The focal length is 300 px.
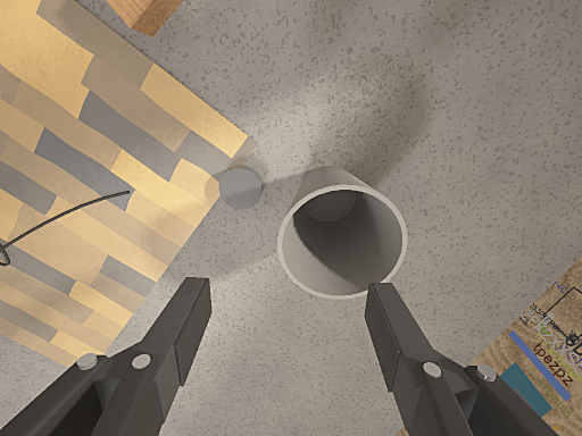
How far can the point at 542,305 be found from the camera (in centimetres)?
31.0

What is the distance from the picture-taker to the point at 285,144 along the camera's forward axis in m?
0.264

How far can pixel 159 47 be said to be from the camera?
23.8 centimetres

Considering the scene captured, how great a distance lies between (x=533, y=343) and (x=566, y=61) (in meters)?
0.261

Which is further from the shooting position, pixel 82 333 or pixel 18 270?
pixel 82 333

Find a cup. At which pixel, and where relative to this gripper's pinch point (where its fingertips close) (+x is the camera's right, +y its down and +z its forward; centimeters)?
(340, 235), offset (4.5, -1.9, 13.3)

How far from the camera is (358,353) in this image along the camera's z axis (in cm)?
35.6

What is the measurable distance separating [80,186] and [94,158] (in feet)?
0.113

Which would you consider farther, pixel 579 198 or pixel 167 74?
pixel 579 198

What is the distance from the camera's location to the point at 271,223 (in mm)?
294

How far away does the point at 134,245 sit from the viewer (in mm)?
307

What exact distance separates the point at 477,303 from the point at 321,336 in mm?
175

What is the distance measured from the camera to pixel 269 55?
0.237 m

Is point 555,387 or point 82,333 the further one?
point 82,333

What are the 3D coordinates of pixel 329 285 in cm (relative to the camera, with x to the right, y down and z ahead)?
(2.7, 4.8, 21.0)

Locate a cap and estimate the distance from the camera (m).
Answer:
[241,187], 0.266 m

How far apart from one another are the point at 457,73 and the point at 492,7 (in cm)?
4.7

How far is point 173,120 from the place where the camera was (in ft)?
0.845

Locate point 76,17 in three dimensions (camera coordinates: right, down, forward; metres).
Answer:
(-0.165, -0.155, 0.230)
